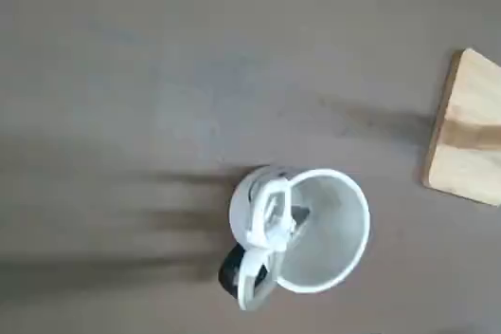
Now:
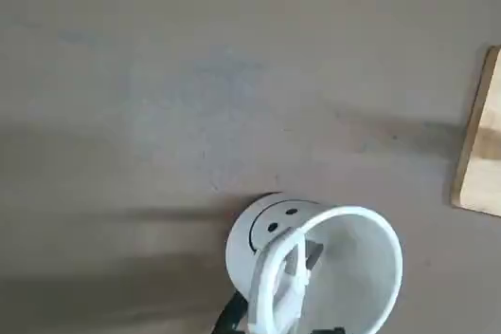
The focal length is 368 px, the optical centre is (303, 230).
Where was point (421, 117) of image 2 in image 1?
[395, 108]
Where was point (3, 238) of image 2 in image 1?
[59, 188]
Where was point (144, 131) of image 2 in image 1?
[167, 110]
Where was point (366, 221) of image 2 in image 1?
[340, 183]
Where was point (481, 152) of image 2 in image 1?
[448, 140]
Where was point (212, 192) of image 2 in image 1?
[218, 161]
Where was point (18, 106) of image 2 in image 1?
[75, 87]
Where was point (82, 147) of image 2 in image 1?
[120, 120]
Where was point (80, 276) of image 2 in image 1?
[113, 223]
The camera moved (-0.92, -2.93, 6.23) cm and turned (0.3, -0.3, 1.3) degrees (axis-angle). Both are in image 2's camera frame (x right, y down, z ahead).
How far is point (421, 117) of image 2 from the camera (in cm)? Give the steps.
In image 1: (395, 108)
Lens distortion: small
With the camera's turn undone = (395, 108) rotated by (-0.3, 0.3, -1.3) degrees = (394, 108)
Disparity in x = 394 - 421 = -27 px
Pixels from centre = 394 - 303 = 91 px
Depth = (focal length × move right - pixels from centre × move ahead) / disparity = (368 × (-0.92) - 91 × 6.23) / (-27) = (-338.56 - 566.93) / (-27) = -905.49 / (-27) = 33.5 cm
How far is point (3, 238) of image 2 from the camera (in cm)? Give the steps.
In image 1: (59, 188)
Lens distortion: small
With the camera's turn undone = (59, 188) rotated by (-0.3, 0.3, -1.3) degrees = (61, 196)
Disparity in x = 61 - 3 = 58 px
Pixels from centre = 61 - 303 = -242 px
Depth = (focal length × move right - pixels from centre × move ahead) / disparity = (368 × (-0.92) - (-242) × 6.23) / 58 = (-338.56 - (-1507.66)) / 58 = 1169.1 / 58 = 20.2 cm
